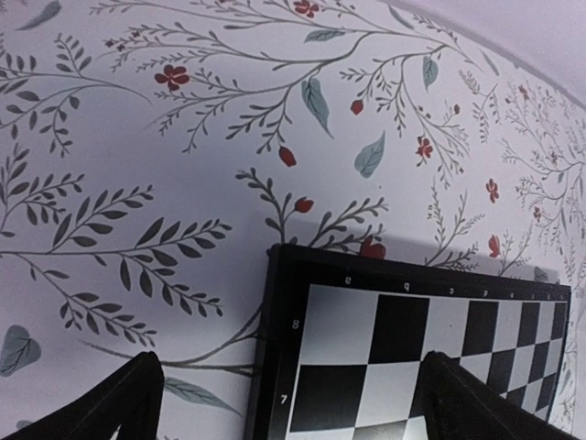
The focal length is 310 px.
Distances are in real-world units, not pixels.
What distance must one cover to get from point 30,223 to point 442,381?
0.534 feet

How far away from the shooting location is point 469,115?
192mm

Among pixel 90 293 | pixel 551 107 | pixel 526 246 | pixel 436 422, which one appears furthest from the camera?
pixel 551 107

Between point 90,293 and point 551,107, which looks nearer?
point 90,293

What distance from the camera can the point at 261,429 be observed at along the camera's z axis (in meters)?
0.105

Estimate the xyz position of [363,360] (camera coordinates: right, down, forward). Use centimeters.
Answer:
(3.2, 6.2, 12.2)

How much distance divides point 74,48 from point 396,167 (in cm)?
18.0

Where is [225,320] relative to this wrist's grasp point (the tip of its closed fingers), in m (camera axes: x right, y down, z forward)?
(-0.027, -0.009, 0.029)

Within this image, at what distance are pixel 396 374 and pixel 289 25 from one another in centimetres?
18.8

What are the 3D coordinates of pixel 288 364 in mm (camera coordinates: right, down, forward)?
(-1, 58, 112)

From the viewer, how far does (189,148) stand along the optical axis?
0.416ft

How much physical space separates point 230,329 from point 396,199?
0.104 metres

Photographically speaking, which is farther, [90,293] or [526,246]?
[526,246]

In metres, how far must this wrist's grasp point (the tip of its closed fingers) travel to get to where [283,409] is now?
0.030

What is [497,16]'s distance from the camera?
0.705 ft

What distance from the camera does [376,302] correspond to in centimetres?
12.7

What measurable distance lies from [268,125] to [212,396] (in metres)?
0.123

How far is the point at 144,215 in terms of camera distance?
117 mm

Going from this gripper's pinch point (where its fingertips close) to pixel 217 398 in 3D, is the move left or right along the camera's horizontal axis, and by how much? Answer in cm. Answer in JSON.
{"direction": "left", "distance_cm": 3.2}

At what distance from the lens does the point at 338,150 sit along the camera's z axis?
0.150 m

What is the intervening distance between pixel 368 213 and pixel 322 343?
6.7cm

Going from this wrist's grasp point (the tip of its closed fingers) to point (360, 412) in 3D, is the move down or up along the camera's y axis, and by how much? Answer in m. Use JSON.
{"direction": "down", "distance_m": 0.036}

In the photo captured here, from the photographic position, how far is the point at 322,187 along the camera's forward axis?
0.145 m

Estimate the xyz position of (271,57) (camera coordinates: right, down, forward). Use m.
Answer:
(-0.010, -0.081, 0.146)

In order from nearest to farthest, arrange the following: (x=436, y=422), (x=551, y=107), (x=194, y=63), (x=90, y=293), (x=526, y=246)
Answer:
(x=436, y=422) → (x=90, y=293) → (x=194, y=63) → (x=526, y=246) → (x=551, y=107)

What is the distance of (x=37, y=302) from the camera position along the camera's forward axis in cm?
9.7

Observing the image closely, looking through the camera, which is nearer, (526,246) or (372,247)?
(372,247)
